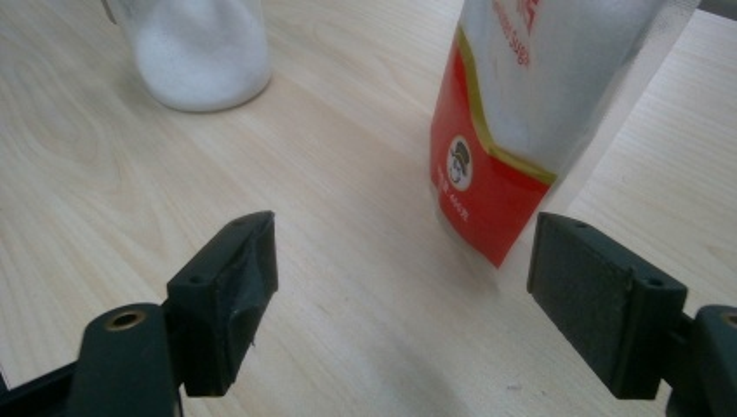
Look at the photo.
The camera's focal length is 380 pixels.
Who's closer to the camera, pixel [372, 96] or pixel [129, 171]? Reply in plain English.
Pixel [129, 171] is closer to the camera.

Pixel [527, 106] is less than 4.6 cm from camera, true?
nope

In terms of depth, which comes first from the camera: pixel [284, 270] or pixel [428, 42]? Reply in plain English.
That would be pixel [284, 270].

At what distance from the camera does pixel [235, 358] appear, in cm? No need to be exact. Reply in plain English.
That's 7 cm.

What's the camera depth reading for pixel [212, 370], in cm? No need to be exact. Reply in plain English.
I'd estimate 6 cm.

In the actual world, pixel [428, 42] is how far from pixel [284, 270], in cm? No need to be exact. Reply in plain English.
I get 23 cm.

